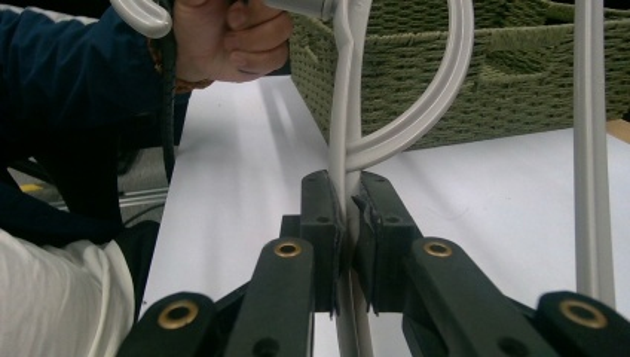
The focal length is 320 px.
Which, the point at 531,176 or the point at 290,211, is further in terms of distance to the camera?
the point at 531,176

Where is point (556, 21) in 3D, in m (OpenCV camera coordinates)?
(0.359, -0.232, 0.476)

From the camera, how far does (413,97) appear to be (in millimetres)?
323

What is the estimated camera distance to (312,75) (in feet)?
1.296

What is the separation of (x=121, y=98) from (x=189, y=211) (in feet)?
0.426

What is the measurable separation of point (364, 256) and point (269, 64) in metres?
0.183

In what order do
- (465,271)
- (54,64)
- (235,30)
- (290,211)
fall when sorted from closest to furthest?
(465,271), (235,30), (290,211), (54,64)

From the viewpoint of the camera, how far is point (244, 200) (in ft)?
0.954

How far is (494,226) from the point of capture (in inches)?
10.33

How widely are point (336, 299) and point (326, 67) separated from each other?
290 millimetres

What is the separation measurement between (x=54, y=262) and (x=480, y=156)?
0.408m

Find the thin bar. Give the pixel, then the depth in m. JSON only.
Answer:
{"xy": [341, 149], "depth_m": 0.099}

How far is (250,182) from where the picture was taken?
0.312m

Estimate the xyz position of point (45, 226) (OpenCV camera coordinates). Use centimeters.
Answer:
(-26.3, 4.8, 31.3)

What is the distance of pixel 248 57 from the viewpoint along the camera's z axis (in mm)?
226

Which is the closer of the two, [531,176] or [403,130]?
[403,130]

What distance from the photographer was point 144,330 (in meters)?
0.052

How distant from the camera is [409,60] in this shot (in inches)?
11.84
